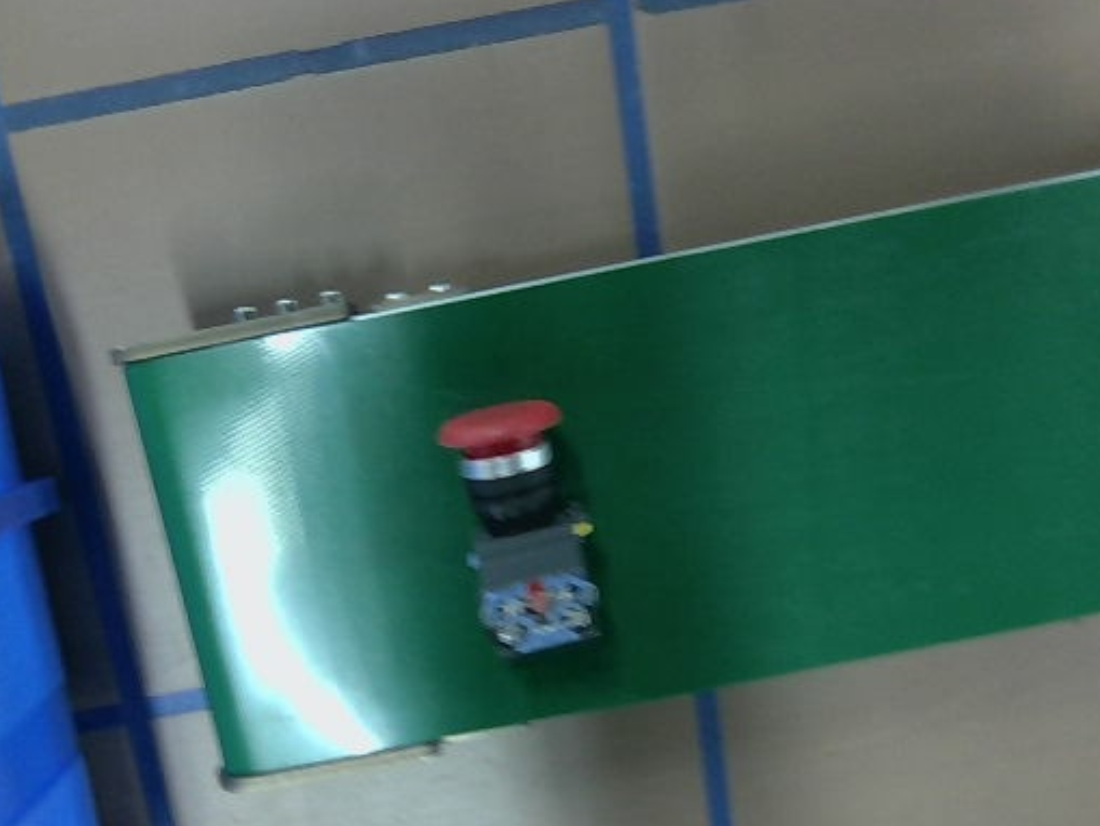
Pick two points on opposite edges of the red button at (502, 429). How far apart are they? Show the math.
True size ≈ 4.0 cm
Edge pixels: (439, 442), (560, 418)
Size in pixels = √((560 − 439)² + (442 − 418)²) = 123 px
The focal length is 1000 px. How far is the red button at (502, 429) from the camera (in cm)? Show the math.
Depth = focal length × true size ÷ size in pixels = 1000 × 4.0 ÷ 123 = 32.5 cm
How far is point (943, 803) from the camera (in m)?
0.44
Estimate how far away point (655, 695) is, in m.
0.35
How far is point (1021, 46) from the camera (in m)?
0.38
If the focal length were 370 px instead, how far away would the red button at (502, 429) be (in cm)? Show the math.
Depth = focal length × true size ÷ size in pixels = 370 × 4.0 ÷ 123 = 12.0 cm
